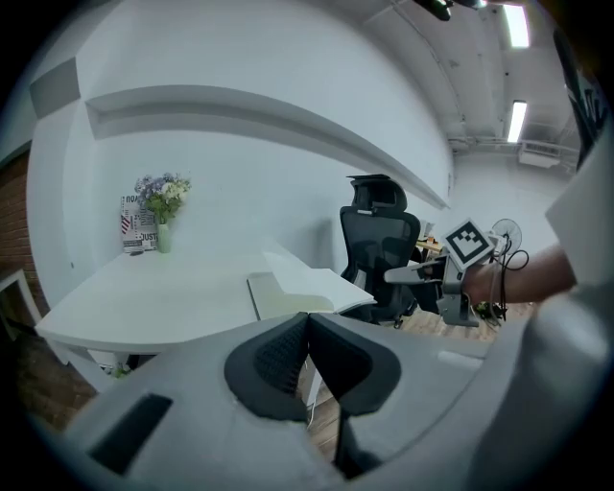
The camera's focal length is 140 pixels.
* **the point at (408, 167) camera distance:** 1.189 metres.
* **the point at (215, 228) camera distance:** 0.658 metres.
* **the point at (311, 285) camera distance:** 0.386 metres.
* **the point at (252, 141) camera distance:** 0.638 metres.
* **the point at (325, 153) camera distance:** 0.868 metres.
